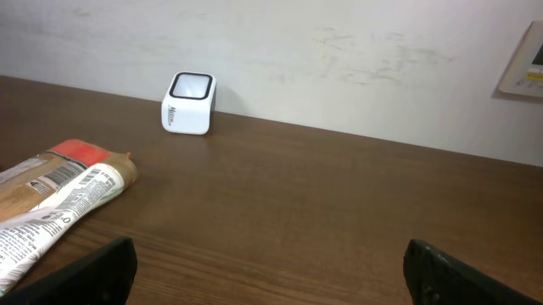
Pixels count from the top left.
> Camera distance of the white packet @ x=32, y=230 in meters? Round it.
Approximately 0.26 m.
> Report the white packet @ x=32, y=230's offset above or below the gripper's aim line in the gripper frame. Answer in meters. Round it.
0.10 m down.
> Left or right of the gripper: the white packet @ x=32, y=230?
Left.
